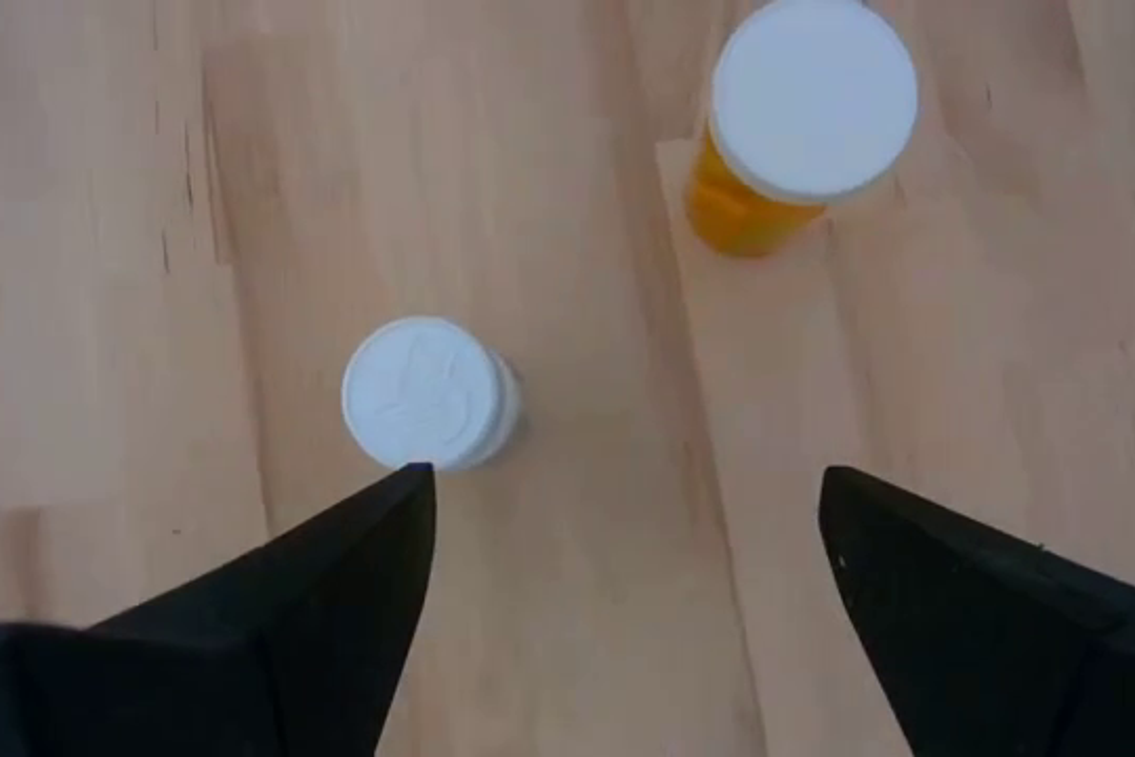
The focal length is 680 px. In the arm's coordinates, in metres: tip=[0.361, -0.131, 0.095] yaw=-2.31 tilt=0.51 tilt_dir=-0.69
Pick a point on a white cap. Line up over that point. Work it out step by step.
White cap: at (816, 74)
Where the gripper would land: (624, 501)
Offset right in the picture ≈ 0.040 m
Offset up in the picture ≈ 0.089 m
Picture right, in the arm's axes = (cos(yaw), sin(yaw)) = (cos(-2.31), sin(-2.31)) = (-0.674, -0.739)
Picture up, in the arm's axes = (-sin(yaw), cos(yaw)) = (0.739, -0.674)
Move = offset right × picture right + offset up × picture up = 0.040 × (-0.674, -0.739) + 0.089 × (0.739, -0.674) = (0.039, -0.090) m
Goal = tip + move = (0.361, -0.131) + (0.039, -0.090) = (0.400, -0.221) m
Length of the move = √(0.039² + (-0.090)²) = 0.098 m
Lined up before the move (within 0.02 m)? 0.098 ≥ 0.02, so no
